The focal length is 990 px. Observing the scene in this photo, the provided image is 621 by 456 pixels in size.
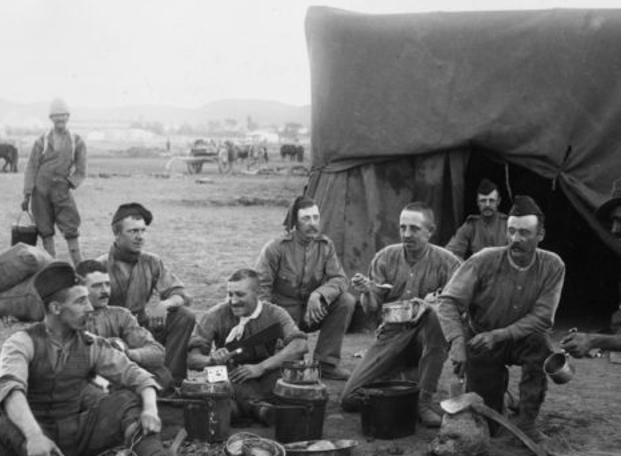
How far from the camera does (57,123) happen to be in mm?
10683

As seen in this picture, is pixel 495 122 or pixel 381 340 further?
pixel 495 122

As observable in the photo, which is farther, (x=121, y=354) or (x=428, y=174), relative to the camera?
(x=428, y=174)

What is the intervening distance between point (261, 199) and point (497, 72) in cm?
1702

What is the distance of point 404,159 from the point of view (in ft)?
30.2

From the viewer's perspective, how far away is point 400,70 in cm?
914

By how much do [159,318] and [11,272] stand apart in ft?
11.2

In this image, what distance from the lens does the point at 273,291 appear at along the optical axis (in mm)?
7184

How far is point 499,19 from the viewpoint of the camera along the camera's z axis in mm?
8995

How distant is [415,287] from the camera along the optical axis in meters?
6.54

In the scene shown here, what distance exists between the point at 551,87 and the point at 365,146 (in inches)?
69.3

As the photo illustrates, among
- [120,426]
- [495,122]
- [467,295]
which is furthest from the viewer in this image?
[495,122]

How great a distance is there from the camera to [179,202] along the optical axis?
24.7 m

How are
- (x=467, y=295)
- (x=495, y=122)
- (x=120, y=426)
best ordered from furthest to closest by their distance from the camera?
(x=495, y=122) → (x=467, y=295) → (x=120, y=426)

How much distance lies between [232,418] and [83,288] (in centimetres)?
149

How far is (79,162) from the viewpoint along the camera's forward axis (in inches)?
424

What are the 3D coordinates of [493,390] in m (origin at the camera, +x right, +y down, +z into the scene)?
(1.07, 0.95, 5.75)

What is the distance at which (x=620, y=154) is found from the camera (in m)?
8.56

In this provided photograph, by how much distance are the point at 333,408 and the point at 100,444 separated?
6.19ft

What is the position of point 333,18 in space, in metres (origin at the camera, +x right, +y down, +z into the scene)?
(0.22, -1.98, 9.33)

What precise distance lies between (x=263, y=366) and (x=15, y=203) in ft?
64.3

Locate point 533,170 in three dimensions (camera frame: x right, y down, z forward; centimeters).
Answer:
(201, -52, 882)
